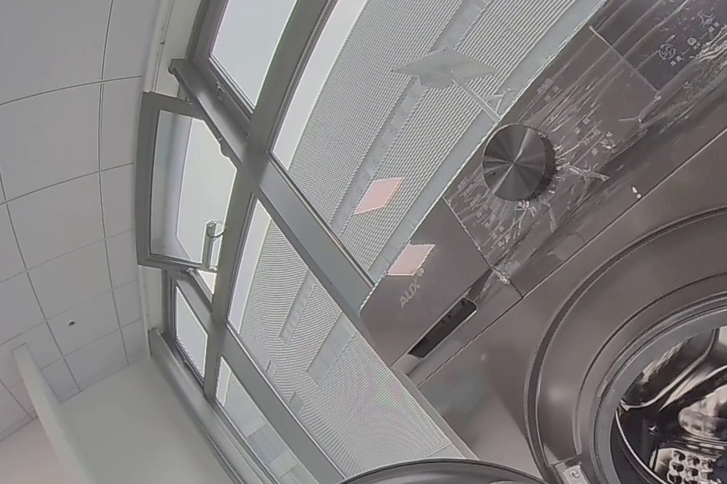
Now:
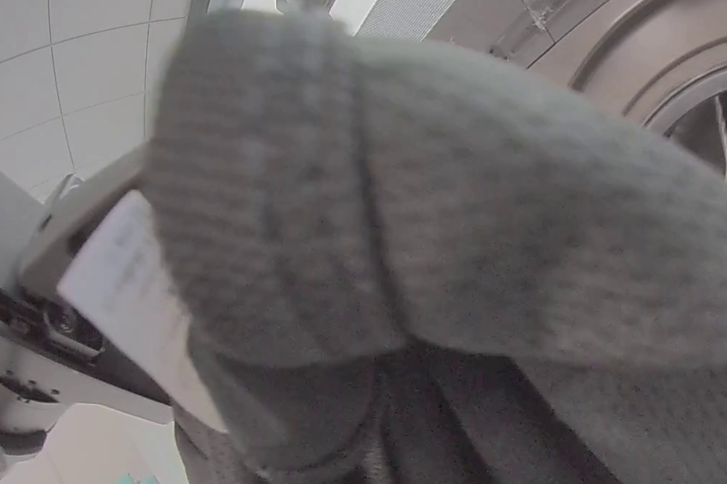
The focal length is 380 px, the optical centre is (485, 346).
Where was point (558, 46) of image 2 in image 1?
[526, 299]
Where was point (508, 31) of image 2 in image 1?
[474, 286]
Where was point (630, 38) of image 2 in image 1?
[597, 289]
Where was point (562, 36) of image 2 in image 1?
[529, 289]
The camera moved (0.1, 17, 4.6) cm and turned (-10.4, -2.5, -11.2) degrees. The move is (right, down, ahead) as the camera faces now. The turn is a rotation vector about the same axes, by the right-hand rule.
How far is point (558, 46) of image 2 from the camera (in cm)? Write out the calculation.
Same point in image 1: (526, 299)
Lens distortion: too large to triangulate
Depth by eye ≈ 27.5 cm
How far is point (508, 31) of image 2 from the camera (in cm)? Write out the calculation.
Same point in image 1: (474, 286)
Lens distortion: too large to triangulate
Depth by eye ≈ 28.5 cm
